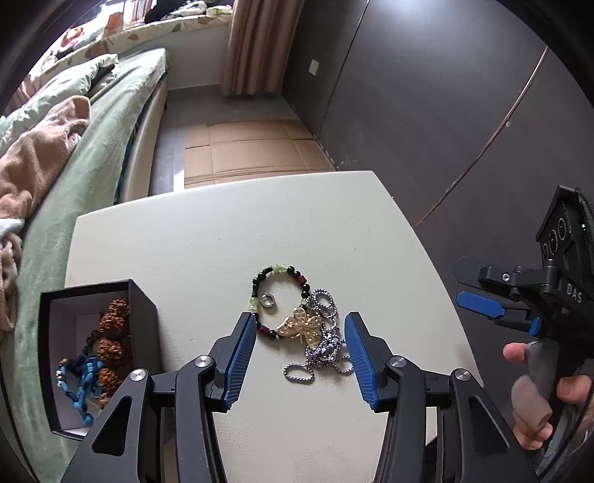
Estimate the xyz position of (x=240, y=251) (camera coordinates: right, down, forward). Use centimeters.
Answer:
(-5.7, -0.7, 22.0)

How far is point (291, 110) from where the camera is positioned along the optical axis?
1.278 metres

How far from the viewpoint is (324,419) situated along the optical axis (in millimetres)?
157

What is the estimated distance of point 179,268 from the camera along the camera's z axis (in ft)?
0.644

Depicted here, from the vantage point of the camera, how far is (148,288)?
0.178 meters

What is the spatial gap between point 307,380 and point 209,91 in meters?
1.721

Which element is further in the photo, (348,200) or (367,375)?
(348,200)

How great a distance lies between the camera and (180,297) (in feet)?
0.602

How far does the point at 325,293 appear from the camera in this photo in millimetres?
215

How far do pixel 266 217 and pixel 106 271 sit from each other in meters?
0.186

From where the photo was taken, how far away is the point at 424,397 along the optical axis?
5.2 cm

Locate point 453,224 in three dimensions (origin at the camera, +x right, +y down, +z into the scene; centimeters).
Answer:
(43.3, -9.5, 52.7)

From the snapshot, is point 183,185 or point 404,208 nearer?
point 404,208

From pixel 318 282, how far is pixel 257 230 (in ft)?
0.275

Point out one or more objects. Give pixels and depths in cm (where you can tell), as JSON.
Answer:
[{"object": "open black box", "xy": [141, 308], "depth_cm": 13.4}, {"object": "small silver ring", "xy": [268, 301]}, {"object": "worktop", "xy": [230, 230], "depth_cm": 22.8}, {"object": "brown bead bracelet", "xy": [110, 350]}, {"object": "gold butterfly brooch", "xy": [302, 327], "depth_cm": 19.0}, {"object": "silver ball chain", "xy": [327, 349]}]

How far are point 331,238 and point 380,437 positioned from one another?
0.213 metres

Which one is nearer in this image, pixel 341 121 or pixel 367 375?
pixel 367 375

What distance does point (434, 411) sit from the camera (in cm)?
16.9
